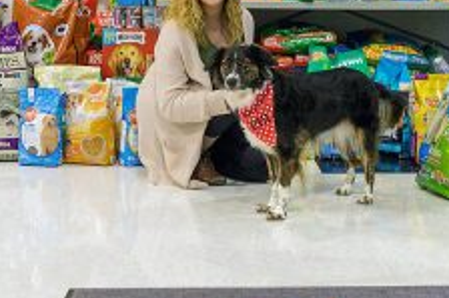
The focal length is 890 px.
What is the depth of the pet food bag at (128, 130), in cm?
405.5
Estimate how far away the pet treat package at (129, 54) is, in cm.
444.1
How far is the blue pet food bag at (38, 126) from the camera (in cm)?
403.1
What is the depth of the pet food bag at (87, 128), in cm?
406.6
